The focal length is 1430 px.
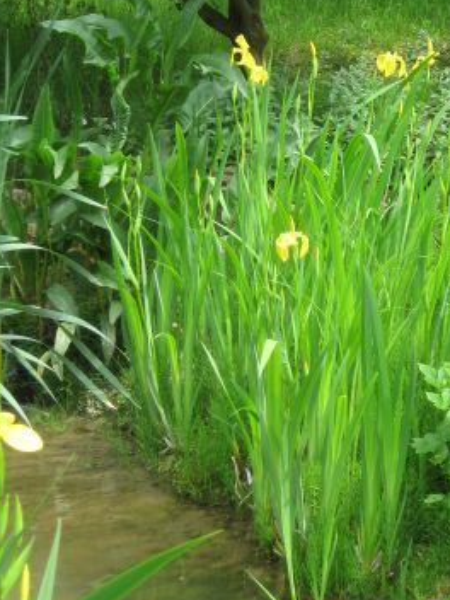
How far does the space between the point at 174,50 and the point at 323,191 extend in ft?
5.71

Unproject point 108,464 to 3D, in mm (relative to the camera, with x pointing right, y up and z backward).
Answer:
(-334, -471, -4133)

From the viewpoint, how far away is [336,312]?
3.32 meters

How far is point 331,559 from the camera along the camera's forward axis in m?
3.32

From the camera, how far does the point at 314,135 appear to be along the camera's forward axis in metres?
5.20

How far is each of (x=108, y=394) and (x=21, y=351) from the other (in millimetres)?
480

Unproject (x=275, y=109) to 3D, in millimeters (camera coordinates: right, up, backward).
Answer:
(211, 797, -5973)

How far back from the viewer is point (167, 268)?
3961 mm

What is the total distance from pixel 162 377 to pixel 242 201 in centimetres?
65

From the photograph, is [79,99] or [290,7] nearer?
[79,99]

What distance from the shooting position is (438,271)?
3.47 meters

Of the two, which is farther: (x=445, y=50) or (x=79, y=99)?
(x=445, y=50)

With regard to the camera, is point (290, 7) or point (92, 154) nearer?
point (92, 154)

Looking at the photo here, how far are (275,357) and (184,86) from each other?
1.88m

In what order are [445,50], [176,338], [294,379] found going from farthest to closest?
[445,50], [176,338], [294,379]

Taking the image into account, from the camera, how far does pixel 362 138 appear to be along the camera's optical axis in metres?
3.85

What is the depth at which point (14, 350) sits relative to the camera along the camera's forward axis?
13.2ft

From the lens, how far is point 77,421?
439 cm

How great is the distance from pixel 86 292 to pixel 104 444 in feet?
2.21

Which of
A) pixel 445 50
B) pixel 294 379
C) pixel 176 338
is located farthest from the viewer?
pixel 445 50

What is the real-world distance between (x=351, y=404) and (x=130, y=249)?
1305 mm

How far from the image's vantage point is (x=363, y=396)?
3191 mm

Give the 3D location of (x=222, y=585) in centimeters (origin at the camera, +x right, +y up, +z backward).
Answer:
(-1, -69, -350)
